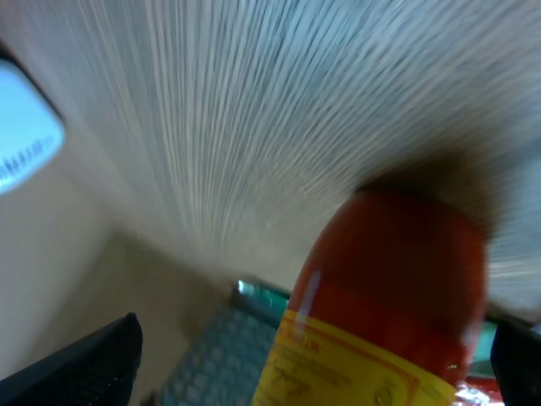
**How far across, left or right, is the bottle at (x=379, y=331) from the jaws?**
0.017 m right.

